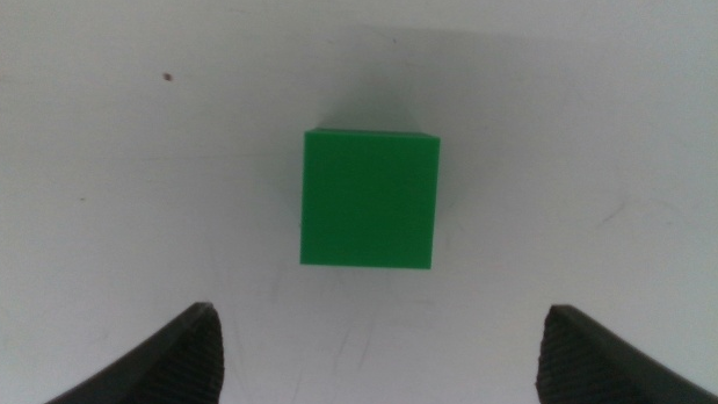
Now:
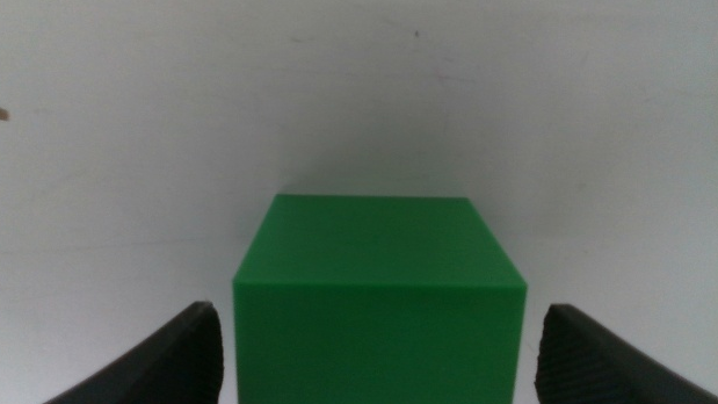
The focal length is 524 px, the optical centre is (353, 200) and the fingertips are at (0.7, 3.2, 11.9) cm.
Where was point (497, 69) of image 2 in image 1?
[438, 60]
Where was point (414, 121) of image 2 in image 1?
[393, 88]
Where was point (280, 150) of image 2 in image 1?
[318, 102]
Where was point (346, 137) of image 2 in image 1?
[355, 96]
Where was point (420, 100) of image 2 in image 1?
[396, 76]
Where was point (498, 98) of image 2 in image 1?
[439, 76]
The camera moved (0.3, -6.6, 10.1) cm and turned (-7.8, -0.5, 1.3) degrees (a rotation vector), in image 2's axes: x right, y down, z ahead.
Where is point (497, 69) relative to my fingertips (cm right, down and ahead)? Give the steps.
Same point in image 1: (438, 60)
Lens distortion: small
Corrected for the turn = (438, 60) rotated by (7.8, 0.5, -1.3) degrees = (443, -22)
Parallax in y = -22 - 69 = -91 px
Pixels from centre = -22 - 200 = -222 px
Depth = (focal length * move down - pixels from centre * move ahead) / parallax = (524 * (-6.6) - (-222) * 10.1) / (-91) = (-3458.4 - (-2242.2)) / (-91) = -1216.2 / (-91) = 13.4 cm
Right of the camera = (x - centre x) * depth / focal length = (497 - 353) * 13.4 / 524 = 3.7 cm
Down from the camera = (y - centre y) * depth / focal length = (69 - 200) * 13.4 / 524 = -3.4 cm
Offset = (right, down, depth) - fingertips = (3.7, -3.4, 13.4) - (0.7, 3.2, 11.9) = (3.0, -6.6, 1.5) cm
Between the fingers? no
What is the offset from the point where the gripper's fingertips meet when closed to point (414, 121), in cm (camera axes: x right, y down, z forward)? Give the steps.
Same point in image 1: (393, 88)
Lens distortion: small
Corrected for the turn = (393, 88) rotated by (7.8, 0.5, -1.3) degrees = (396, 10)
Parallax in y = 10 - 121 = -111 px
Pixels from centre = 10 - 200 = -190 px
Depth = (focal length * move down - pixels from centre * move ahead) / parallax = (524 * (-6.6) - (-190) * 10.1) / (-111) = (-3458.4 - (-1919)) / (-111) = -1539.4 / (-111) = 13.9 cm
Right of the camera = (x - centre x) * depth / focal length = (414 - 353) * 13.9 / 524 = 1.6 cm
Down from the camera = (y - centre y) * depth / focal length = (121 - 200) * 13.9 / 524 = -2.1 cm
Offset = (right, down, depth) - fingertips = (1.6, -2.1, 13.9) - (0.7, 3.2, 11.9) = (0.9, -5.3, 2.0) cm
Between the fingers? no
